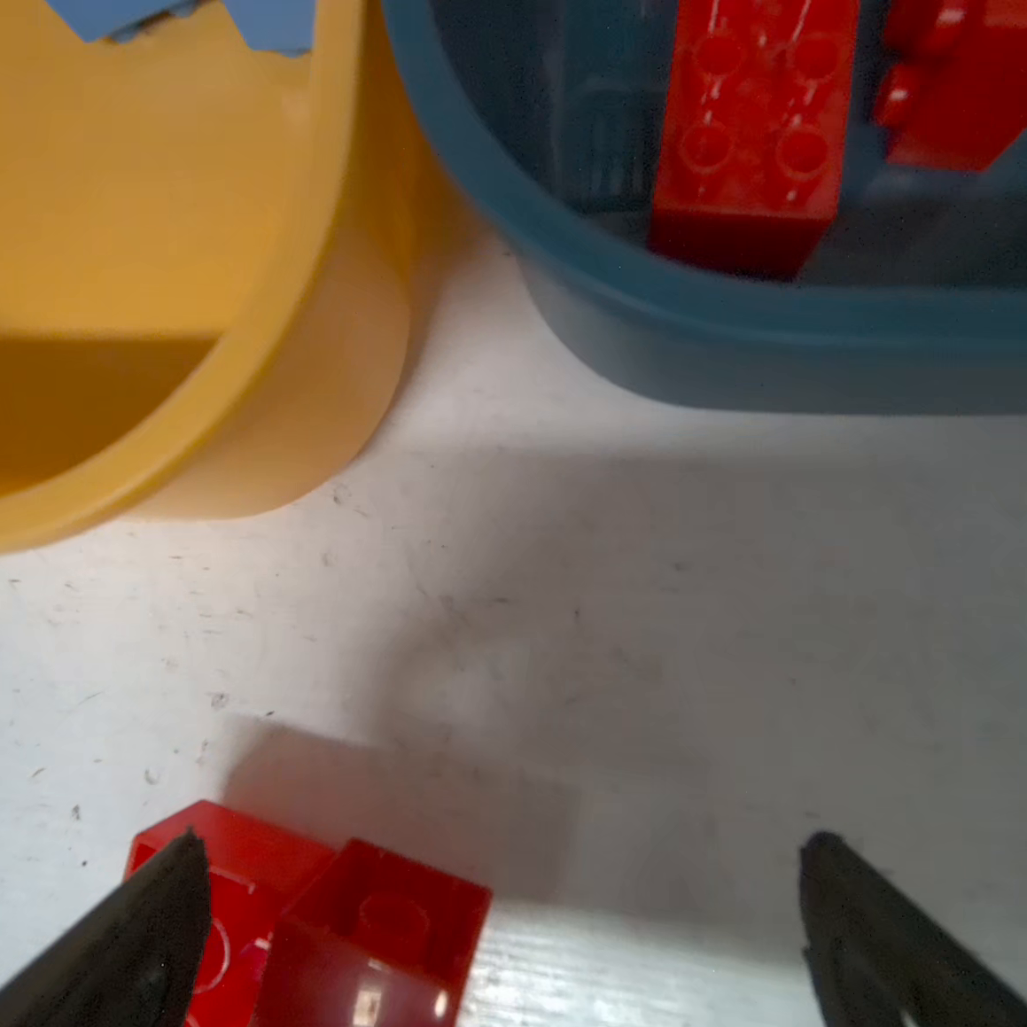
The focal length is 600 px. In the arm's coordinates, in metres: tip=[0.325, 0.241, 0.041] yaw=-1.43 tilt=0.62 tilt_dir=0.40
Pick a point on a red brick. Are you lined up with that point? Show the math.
Red brick: pixel (385, 929)
Going straight down, the gripper lands at: (525, 806)
Gap right in the picture ≈ -0.021 m
Gap up in the picture ≈ -0.012 m
Picture right, in the arm's axes = (cos(yaw), sin(yaw)) = (cos(-1.43), sin(-1.43)) = (0.140, -0.990)
Picture up, in the arm's axes = (-sin(yaw), cos(yaw)) = (0.990, 0.140)
Move = gap right × picture right + gap up × picture up = -0.021 × (0.140, -0.990) + (-0.012) × (0.990, 0.140) = (-0.015, 0.019) m
New position = tip + move = (0.325, 0.241) + (-0.015, 0.019) = (0.310, 0.260) m
Length of the move = √((-0.015)² + 0.019²) = 0.024 m
Lined up (within 0.02 m)? 0.024 ≥ 0.02, so no
